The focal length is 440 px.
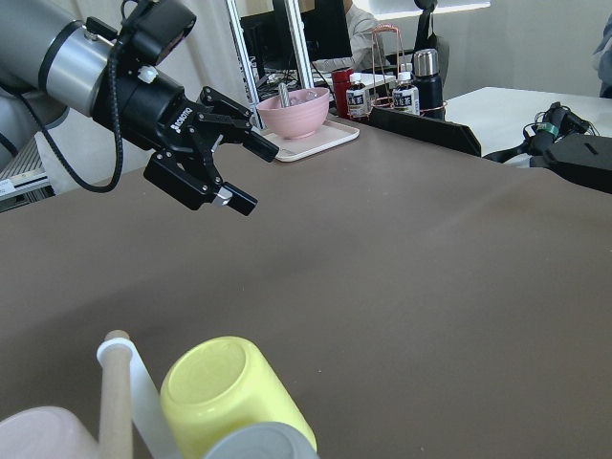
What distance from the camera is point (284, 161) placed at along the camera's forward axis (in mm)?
1033

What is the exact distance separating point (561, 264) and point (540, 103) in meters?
1.014

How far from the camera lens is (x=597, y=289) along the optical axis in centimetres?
45.5

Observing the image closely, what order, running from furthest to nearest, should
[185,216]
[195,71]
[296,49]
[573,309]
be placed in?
[195,71]
[296,49]
[185,216]
[573,309]

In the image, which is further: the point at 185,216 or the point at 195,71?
the point at 195,71

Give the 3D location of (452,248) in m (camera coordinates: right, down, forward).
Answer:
(0.189, 0.026, 0.575)

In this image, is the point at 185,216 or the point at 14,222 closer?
the point at 185,216

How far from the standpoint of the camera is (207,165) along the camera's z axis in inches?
17.49

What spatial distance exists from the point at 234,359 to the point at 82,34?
348 mm

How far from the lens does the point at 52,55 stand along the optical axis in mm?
399

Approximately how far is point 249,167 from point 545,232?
0.669 meters

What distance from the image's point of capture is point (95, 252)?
800 mm

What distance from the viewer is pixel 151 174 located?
439 millimetres

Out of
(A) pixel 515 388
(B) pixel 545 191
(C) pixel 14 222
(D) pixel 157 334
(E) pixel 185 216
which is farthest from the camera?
(C) pixel 14 222

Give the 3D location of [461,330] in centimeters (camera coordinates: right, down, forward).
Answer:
(15.5, 10.3, 44.4)

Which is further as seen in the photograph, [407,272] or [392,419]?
[407,272]

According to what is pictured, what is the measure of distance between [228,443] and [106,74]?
1.169 feet

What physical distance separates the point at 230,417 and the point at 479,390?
249 mm

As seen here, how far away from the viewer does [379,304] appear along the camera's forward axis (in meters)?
0.507

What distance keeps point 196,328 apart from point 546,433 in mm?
379

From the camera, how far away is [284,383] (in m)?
0.432

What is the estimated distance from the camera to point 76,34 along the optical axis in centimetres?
40.8

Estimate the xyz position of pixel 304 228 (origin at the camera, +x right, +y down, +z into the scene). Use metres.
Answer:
(-0.004, 0.000, 0.716)
